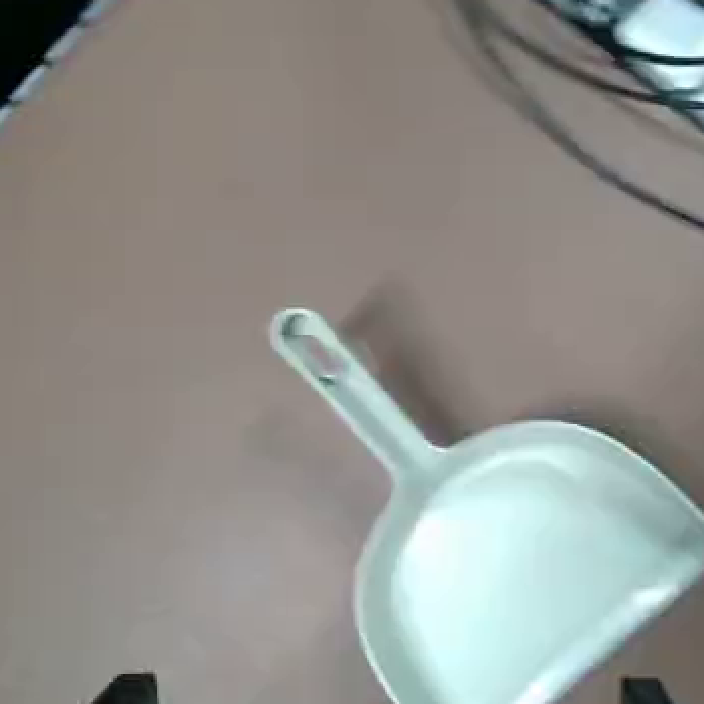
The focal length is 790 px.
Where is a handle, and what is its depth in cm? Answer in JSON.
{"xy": [303, 337], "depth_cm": 51.9}
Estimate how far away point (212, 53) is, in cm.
56.9
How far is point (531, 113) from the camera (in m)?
0.547
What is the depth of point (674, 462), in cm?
52.7
